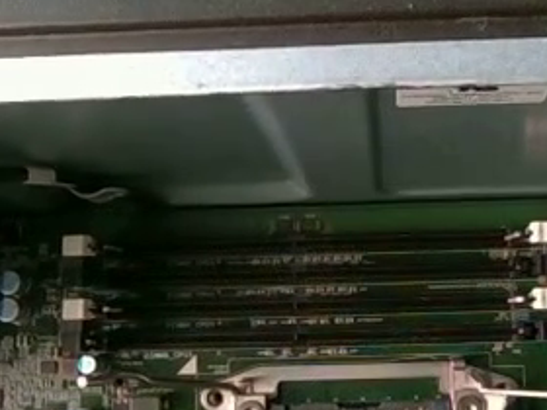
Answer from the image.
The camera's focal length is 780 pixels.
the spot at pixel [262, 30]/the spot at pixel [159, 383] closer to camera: The spot at pixel [262, 30].
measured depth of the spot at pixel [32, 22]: 119 mm.
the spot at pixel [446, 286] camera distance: 248 mm.
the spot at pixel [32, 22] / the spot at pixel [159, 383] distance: 164 mm.
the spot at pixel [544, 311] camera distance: 232 mm.
